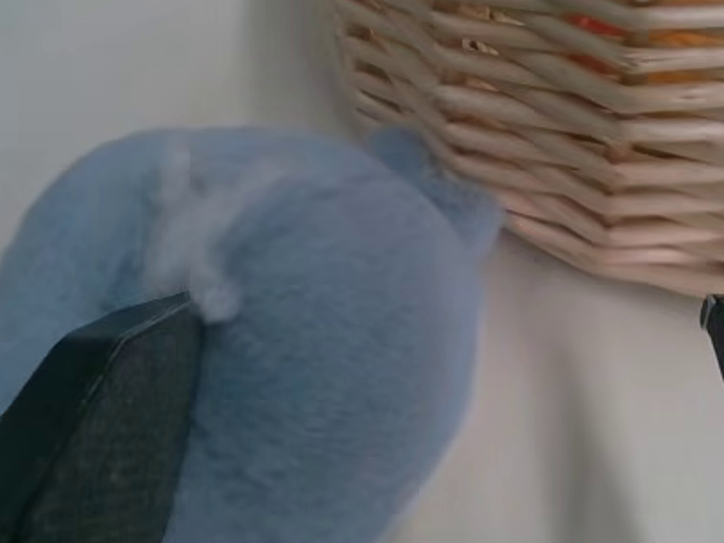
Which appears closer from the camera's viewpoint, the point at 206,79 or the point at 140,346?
the point at 140,346

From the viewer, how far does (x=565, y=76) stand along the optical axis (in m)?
0.122

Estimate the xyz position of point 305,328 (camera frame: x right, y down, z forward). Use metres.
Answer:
(-0.008, 0.008, 0.103)

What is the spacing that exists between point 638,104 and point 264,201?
0.064 meters

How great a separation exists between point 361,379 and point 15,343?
0.052m

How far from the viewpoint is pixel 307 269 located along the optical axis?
0.105 metres

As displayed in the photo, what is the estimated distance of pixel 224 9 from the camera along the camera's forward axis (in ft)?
0.787

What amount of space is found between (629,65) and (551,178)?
3.7 cm

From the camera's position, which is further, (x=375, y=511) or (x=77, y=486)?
(x=375, y=511)

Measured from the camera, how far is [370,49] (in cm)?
16.4

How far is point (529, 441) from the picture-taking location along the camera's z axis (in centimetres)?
14.8

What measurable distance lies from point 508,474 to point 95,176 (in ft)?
0.319

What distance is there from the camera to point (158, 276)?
0.100 m

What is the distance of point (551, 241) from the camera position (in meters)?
0.160

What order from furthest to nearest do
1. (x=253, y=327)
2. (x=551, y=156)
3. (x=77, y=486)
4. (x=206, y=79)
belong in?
(x=206, y=79), (x=551, y=156), (x=253, y=327), (x=77, y=486)

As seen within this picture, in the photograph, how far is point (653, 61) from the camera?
0.109 m

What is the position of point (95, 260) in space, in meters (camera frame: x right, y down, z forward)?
(-0.039, -0.002, 0.108)

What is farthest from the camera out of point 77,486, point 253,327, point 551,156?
point 551,156

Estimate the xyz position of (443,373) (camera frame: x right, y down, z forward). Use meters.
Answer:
(0.013, 0.016, 0.109)

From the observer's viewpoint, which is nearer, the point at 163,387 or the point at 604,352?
the point at 163,387

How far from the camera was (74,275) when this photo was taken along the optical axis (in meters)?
0.109

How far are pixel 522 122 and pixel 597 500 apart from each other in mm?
77

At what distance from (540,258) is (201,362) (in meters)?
0.096
